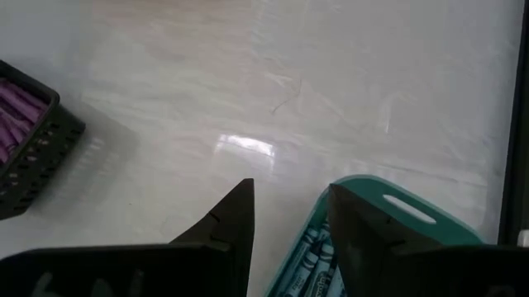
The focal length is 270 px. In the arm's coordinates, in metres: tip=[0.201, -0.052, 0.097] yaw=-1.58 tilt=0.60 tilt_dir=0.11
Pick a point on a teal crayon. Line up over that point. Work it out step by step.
Teal crayon: pixel (309, 238)
Spot straight below the gripper: (291, 203)
Error right in the picture ~ 0.013 m
Error up in the picture ~ -0.025 m
Picture right, in the arm's axes = (cos(yaw), sin(yaw)) = (cos(-1.58), sin(-1.58)) = (-0.009, -1.000)
Picture up, in the arm's axes = (-sin(yaw), cos(yaw)) = (1.000, -0.009)
Move = error right * picture right + error up * picture up = 0.013 * (-0.009, -1.000) + (-0.025) * (1.000, -0.009) = (-0.025, -0.013) m
Goal = tip + move = (0.201, -0.052) + (-0.025, -0.013) = (0.176, -0.065) m
Distance to move = sqrt((-0.025)**2 + (-0.013)**2) = 0.028 m
Lined up before the move (within 0.02 m)? 0.028 >= 0.02, so no
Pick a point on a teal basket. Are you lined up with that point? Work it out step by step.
Teal basket: pixel (431, 222)
Spot straight below the gripper: (291, 203)
Error right in the picture ~ 0.083 m
Error up in the picture ~ -0.013 m
Picture right, in the arm's axes = (cos(yaw), sin(yaw)) = (cos(-1.58), sin(-1.58)) = (-0.009, -1.000)
Picture up, in the arm's axes = (-sin(yaw), cos(yaw)) = (1.000, -0.009)
Move = error right * picture right + error up * picture up = 0.083 * (-0.009, -1.000) + (-0.013) * (1.000, -0.009) = (-0.014, -0.083) m
Goal = tip + move = (0.201, -0.052) + (-0.014, -0.083) = (0.187, -0.135) m
Distance to move = sqrt((-0.014)**2 + (-0.083)**2) = 0.084 m
Lined up (within 0.02 m)? 0.084 >= 0.02, so no
